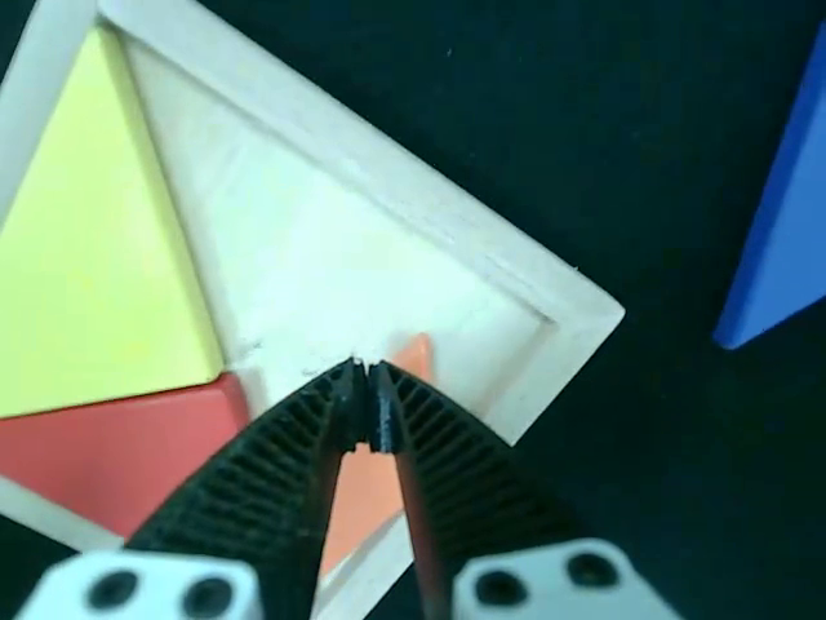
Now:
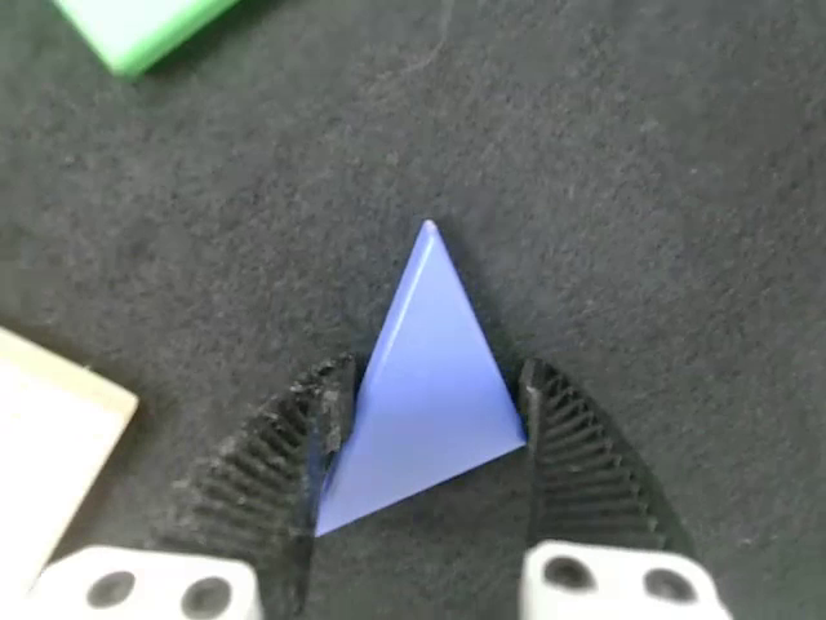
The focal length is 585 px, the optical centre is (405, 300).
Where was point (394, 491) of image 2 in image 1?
[774, 308]
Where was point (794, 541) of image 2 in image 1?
out of view
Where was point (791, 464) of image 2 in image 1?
out of view
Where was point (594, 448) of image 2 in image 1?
on the gripper
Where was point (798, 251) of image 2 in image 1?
out of view
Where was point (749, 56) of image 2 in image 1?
out of view
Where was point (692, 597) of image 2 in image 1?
on the gripper
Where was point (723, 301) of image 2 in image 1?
out of view
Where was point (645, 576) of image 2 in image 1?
on the gripper
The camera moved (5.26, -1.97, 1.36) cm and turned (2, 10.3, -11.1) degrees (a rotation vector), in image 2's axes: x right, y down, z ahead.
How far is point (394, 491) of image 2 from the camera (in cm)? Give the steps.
Match in image 1: (774, 308)
Lens distortion: small
Corrected for the turn = (774, 308) rotated by (-2, -10.3, 11.1) degrees = (633, 382)
Shift in x = 633 - 394 = 239 px
Pixels from centre = 633 - 405 = 228 px
Depth = (focal length * move right - pixels from centre * move ahead) / shift = (585 * 5.26 - 228 * 1.36) / 239 = (3077.1 - 310.08) / 239 = 2767.02 / 239 = 11.6 cm
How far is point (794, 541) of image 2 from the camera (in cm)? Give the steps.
Match in image 1: out of view, so can't triangulate
Estimated depth ~ 14.6 cm
